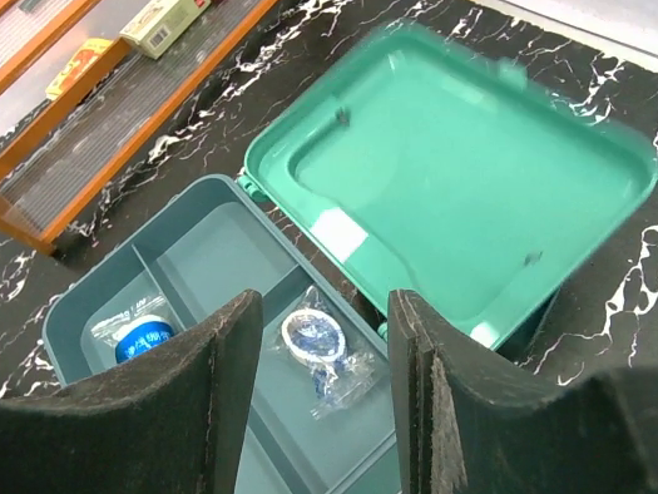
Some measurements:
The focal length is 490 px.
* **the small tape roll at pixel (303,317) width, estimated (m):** 0.034
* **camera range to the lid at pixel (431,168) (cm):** 31.8
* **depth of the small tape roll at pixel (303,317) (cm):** 27.3
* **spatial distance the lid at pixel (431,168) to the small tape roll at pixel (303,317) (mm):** 127
